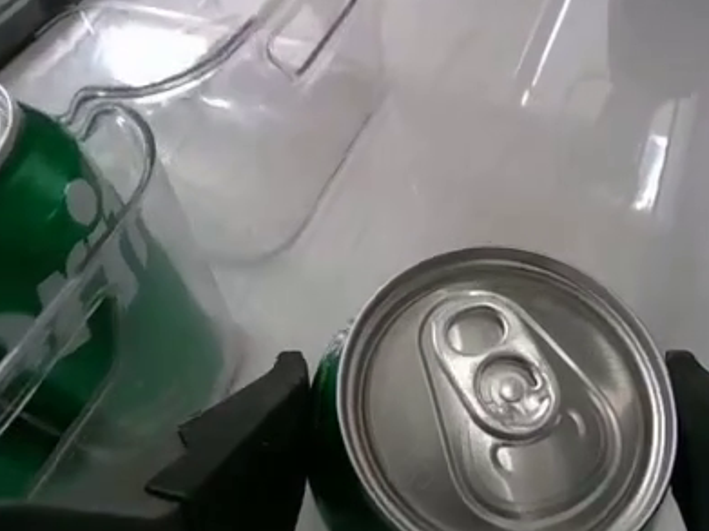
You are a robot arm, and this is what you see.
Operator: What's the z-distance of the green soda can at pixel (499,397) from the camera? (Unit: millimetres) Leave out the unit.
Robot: 90
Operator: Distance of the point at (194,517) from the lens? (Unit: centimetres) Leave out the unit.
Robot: 6.6
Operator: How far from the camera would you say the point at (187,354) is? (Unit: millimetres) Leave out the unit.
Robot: 215
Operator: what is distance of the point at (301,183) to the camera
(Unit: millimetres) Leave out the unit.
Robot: 287
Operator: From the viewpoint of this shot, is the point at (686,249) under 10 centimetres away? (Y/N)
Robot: N
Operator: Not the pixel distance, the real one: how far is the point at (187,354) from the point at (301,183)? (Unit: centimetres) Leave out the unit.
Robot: 10.6
